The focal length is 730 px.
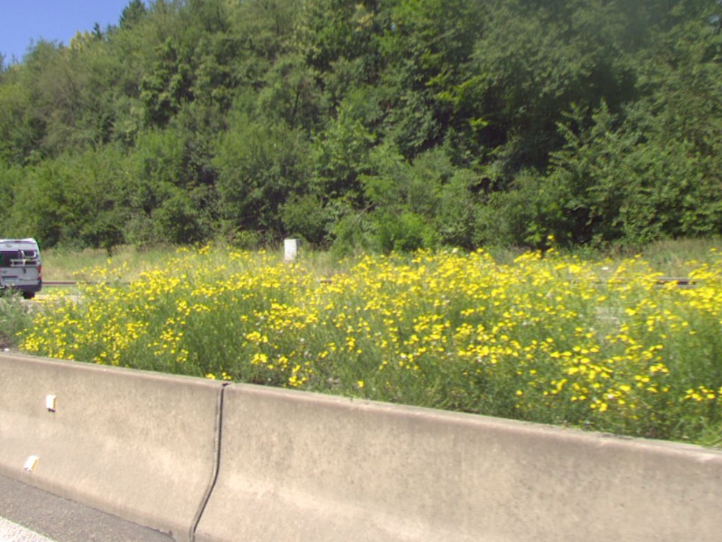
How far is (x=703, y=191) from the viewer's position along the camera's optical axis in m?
28.8

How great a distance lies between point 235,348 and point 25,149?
7715cm

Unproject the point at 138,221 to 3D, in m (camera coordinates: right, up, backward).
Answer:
(-14.67, 3.20, -47.08)

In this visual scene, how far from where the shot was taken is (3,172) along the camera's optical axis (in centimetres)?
6014

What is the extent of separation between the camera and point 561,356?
137 inches

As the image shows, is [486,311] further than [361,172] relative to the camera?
No

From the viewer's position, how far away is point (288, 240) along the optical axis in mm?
39481

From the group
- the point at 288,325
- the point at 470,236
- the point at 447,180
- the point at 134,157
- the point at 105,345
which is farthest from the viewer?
the point at 134,157

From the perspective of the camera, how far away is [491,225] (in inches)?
1216

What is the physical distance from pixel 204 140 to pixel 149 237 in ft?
24.8

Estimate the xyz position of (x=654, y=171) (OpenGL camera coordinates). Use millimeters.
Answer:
(10794, 3579, -29004)

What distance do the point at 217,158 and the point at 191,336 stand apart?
42208 mm

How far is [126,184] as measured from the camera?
50039 millimetres

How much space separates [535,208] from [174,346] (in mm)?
26975

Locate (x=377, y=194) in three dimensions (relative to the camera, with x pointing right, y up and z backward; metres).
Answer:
(0.70, 3.46, -34.34)

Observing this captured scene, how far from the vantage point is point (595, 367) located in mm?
3084

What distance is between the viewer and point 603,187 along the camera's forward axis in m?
28.8

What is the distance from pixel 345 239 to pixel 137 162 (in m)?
26.3

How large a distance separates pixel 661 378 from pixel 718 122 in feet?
102

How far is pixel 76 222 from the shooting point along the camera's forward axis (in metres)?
50.4

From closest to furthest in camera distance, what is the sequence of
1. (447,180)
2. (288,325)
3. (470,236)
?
(288,325) → (470,236) → (447,180)

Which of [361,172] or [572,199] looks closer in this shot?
[572,199]

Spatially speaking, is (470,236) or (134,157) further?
(134,157)
